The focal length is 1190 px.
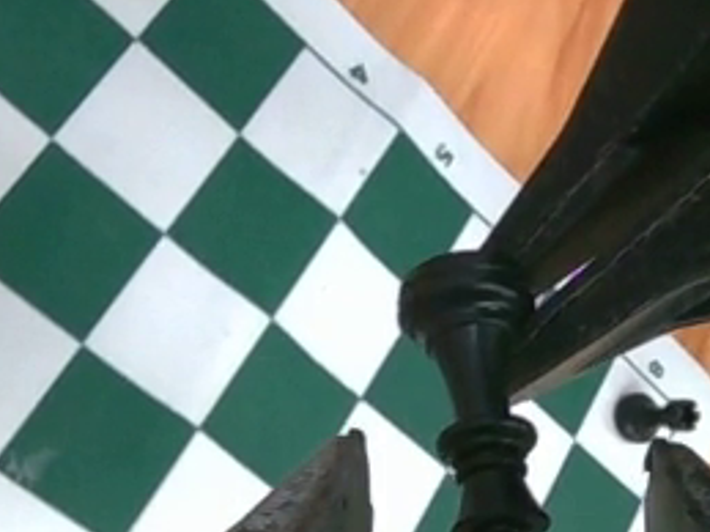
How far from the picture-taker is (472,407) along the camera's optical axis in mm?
156

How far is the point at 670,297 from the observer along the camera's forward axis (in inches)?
5.88

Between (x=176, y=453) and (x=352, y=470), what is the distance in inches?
7.39

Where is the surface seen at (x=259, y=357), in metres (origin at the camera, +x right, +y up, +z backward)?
(-0.025, -0.026, -0.334)

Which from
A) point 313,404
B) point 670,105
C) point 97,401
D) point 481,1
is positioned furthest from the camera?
point 481,1

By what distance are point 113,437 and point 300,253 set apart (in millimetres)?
74

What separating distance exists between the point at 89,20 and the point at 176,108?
0.031m

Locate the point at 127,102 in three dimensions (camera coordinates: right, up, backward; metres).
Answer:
(-0.059, 0.043, -0.326)

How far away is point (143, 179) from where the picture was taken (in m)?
0.325

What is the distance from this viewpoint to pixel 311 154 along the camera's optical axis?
35.2cm

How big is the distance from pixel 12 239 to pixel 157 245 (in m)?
0.037

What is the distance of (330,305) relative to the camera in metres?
0.348

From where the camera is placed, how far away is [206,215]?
333 mm

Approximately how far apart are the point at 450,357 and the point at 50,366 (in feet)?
0.560

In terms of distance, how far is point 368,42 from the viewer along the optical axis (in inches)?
14.51

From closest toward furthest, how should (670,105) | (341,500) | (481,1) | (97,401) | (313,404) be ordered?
(341,500)
(670,105)
(97,401)
(313,404)
(481,1)

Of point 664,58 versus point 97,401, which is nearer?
point 664,58

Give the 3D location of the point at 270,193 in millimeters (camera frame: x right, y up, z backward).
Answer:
(-23, 20, -344)

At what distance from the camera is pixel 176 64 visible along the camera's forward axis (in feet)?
1.100

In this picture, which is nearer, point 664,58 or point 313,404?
point 664,58

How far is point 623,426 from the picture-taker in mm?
397

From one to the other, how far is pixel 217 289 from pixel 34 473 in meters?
0.068

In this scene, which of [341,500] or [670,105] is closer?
[341,500]
